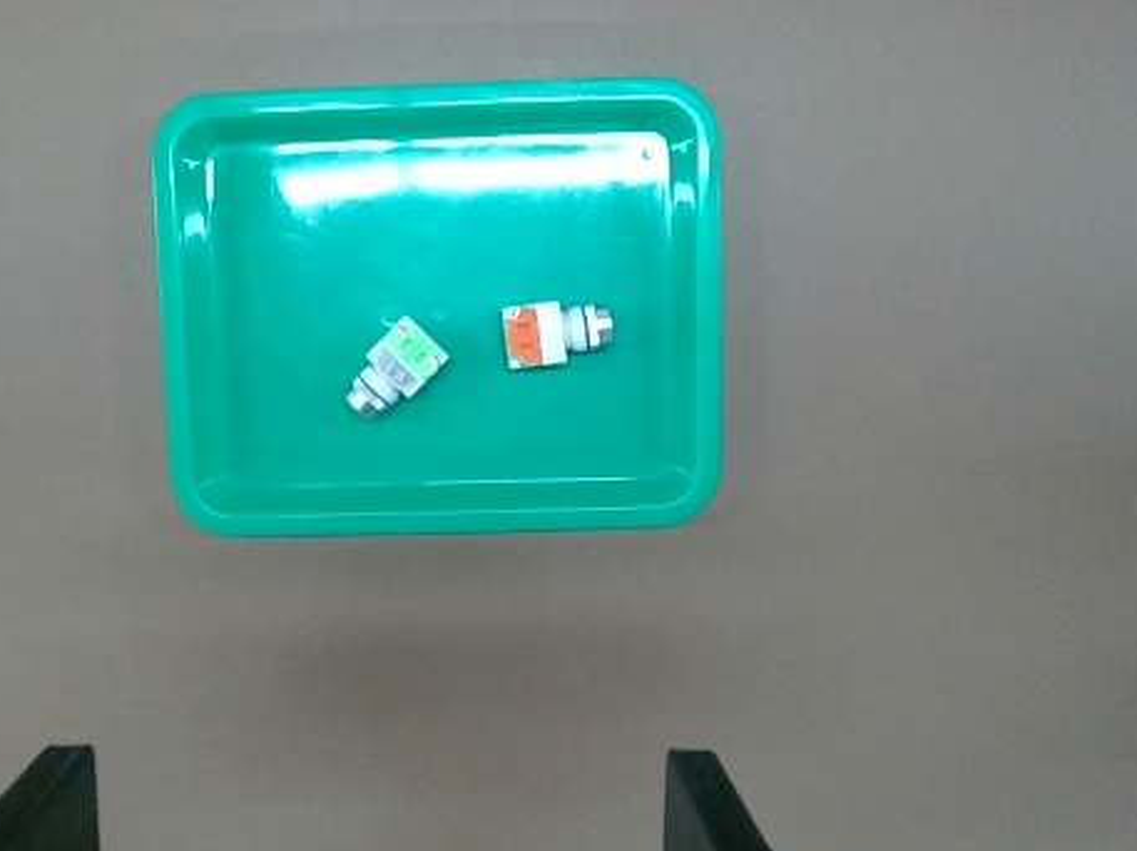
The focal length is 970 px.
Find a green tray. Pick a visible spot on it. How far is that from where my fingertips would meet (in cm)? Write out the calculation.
Where the fingertips would meet: pixel (385, 771), depth ≈ 16.4 cm
Green tray: pixel (324, 215), depth ≈ 59.1 cm
Ahead = object depth − fingertip depth = 59.1 − 16.4 = 42.7 cm
Right of the fingertips ≈ -6.4 cm
Down from the fingertips ≈ -17.9 cm
Straight-line distance = √(ahead² + right² + down²) = √(42.7² + (-6.4)² + (-17.9)²) = 46.7 cm
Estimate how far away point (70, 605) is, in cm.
62.4
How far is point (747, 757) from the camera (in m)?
0.619
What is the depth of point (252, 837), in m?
0.636
